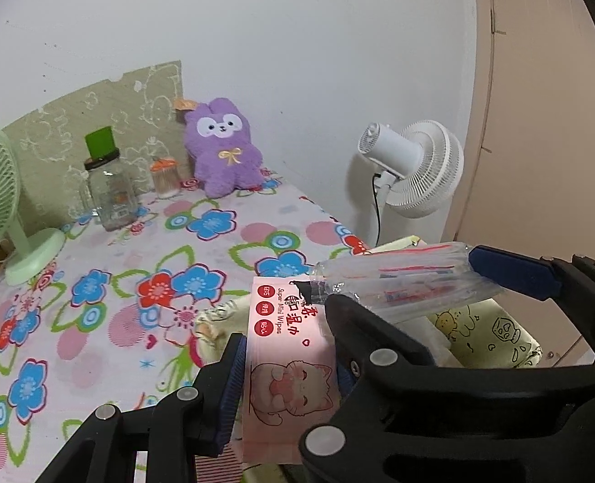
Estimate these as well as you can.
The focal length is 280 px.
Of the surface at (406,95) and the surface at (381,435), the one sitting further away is the surface at (406,95).
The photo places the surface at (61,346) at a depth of 9in.
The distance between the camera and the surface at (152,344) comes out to 10in.
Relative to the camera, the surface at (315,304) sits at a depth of 5in.
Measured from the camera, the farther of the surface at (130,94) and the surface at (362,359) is the surface at (130,94).
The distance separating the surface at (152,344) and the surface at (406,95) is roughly 37in.
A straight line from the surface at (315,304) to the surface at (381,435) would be 3in long.
